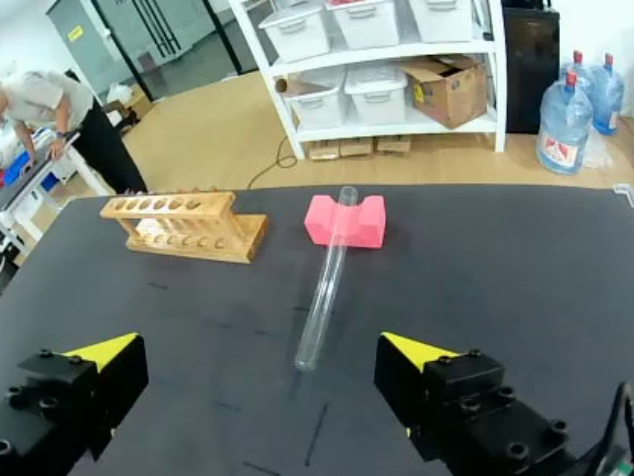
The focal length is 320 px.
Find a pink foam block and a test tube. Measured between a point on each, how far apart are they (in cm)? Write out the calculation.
Pink foam block: pixel (367, 217), depth ≈ 31.4 cm
Test tube: pixel (313, 335), depth ≈ 28.6 cm
Gap in the image plane ≈ 12.6 cm
Depth gap = 31.4 - 28.6 = 2.8 cm
Distance = √(gap in the image plane² + depth gap²) = √(12.6² + 2.8²) = 12.9 cm
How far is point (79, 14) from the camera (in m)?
3.341
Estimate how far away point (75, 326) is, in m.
0.416
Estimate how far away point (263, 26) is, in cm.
125.5
